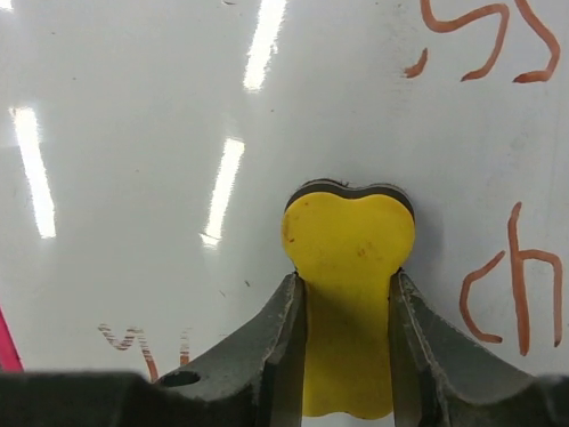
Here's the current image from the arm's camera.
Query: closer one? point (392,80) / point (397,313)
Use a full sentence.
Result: The nearer to the camera, of point (392,80) and point (397,313), is point (397,313).
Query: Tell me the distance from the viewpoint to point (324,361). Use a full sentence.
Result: Seen from the camera, point (324,361) lies at a depth of 14.5 cm.
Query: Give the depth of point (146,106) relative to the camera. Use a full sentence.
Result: From the viewpoint of this photo, point (146,106) is 14.5 cm away.
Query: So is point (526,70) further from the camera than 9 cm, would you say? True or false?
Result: True
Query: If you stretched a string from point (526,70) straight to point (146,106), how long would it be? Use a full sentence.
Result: Between point (526,70) and point (146,106), the distance is 10.9 cm.
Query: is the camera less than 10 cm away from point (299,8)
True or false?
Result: False
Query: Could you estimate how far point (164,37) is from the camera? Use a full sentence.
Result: Looking through the camera, point (164,37) is about 14.1 cm away.
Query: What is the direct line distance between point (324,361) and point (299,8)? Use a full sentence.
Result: A straight line from point (324,361) to point (299,8) would be 10.0 cm long.
